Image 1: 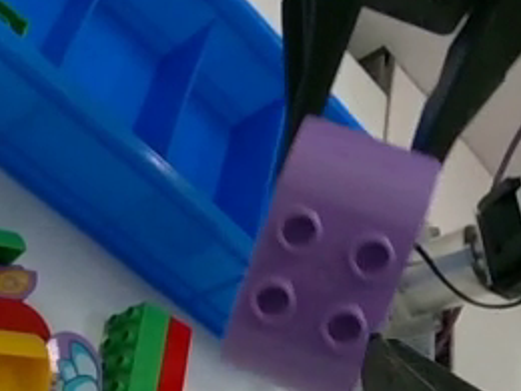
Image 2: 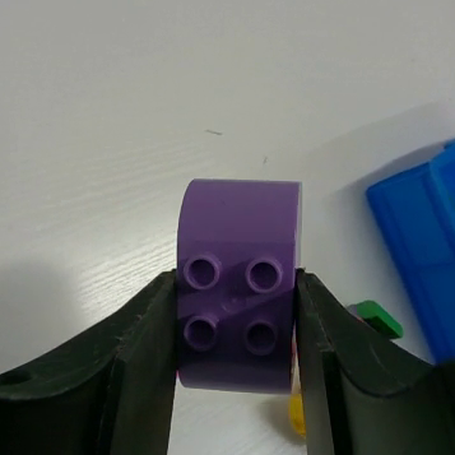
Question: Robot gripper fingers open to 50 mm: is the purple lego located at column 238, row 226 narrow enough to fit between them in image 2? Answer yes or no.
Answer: yes

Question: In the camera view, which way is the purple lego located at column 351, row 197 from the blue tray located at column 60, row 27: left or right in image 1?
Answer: right

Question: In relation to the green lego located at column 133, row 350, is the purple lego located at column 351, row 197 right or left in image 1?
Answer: right

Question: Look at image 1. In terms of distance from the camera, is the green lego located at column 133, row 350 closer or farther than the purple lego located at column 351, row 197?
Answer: farther

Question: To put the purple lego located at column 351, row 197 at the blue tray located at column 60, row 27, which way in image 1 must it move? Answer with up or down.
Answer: up

